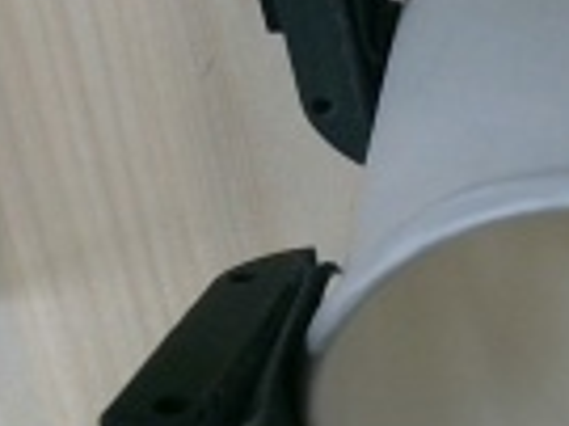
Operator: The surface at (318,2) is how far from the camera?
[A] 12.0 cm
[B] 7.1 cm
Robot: A
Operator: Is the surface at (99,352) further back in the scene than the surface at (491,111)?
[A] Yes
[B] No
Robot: A
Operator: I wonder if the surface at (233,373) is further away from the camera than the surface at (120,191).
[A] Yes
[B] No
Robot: B
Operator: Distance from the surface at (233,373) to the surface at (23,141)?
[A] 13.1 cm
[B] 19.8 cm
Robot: B
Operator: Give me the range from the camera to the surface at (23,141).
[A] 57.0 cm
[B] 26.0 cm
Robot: B
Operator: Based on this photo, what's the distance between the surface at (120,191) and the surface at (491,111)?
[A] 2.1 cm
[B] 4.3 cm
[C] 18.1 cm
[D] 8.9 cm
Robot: C
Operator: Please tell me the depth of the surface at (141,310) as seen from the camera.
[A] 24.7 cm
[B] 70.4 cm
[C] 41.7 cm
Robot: A
